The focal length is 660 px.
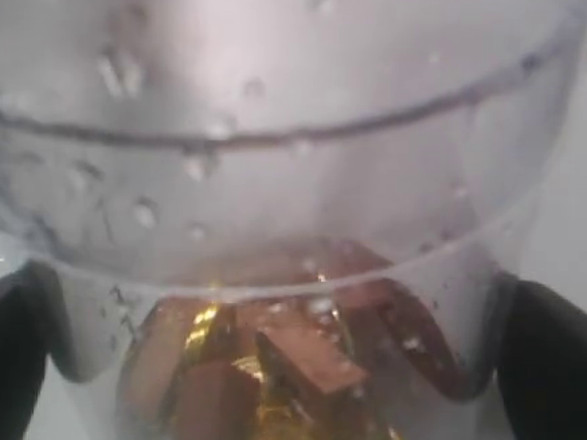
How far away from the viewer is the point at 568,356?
0.348 ft

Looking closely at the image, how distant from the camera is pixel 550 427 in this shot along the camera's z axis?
115 millimetres

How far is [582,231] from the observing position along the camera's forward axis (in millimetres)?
250

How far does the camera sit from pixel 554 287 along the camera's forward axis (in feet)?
0.761

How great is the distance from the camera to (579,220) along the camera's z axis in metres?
0.255

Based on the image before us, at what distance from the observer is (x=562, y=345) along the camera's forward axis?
10.8cm

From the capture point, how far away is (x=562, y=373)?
109mm

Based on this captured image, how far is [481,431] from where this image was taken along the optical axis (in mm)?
196

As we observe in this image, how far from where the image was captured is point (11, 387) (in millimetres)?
113
